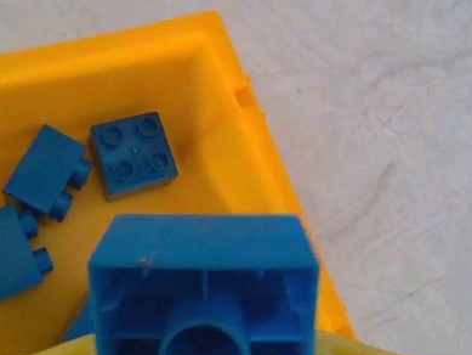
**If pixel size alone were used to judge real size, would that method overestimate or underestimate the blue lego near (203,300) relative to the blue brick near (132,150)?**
Overestimate

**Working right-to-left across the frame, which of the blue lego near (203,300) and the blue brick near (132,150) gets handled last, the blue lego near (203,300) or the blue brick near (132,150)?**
The blue brick

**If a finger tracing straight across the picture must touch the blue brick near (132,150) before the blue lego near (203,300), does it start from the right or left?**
Left

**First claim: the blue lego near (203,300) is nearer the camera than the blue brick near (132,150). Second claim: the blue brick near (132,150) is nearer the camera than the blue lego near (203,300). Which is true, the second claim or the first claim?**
The first claim

